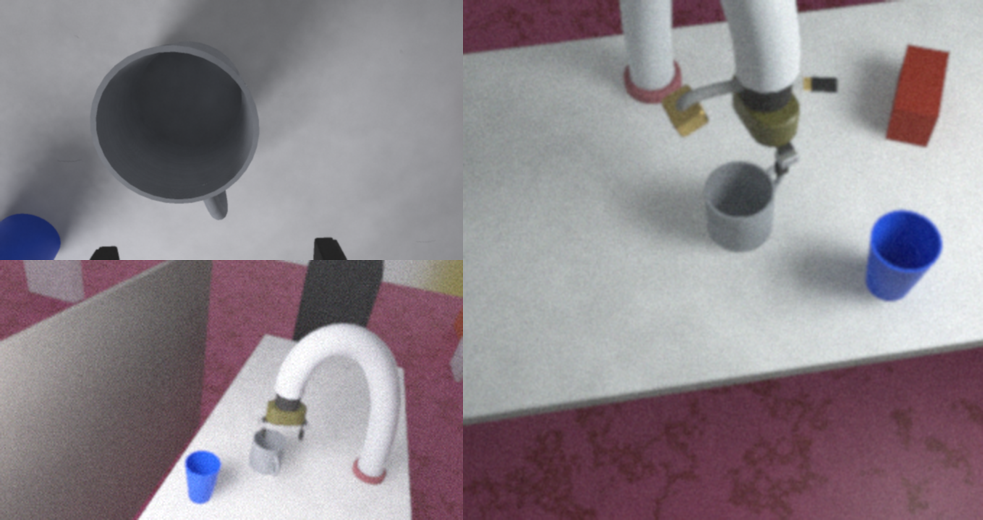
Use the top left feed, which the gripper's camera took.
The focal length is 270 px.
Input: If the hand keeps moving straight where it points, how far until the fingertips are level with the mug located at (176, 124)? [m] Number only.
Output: 0.125
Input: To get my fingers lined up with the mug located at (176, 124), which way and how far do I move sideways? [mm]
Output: 40 left
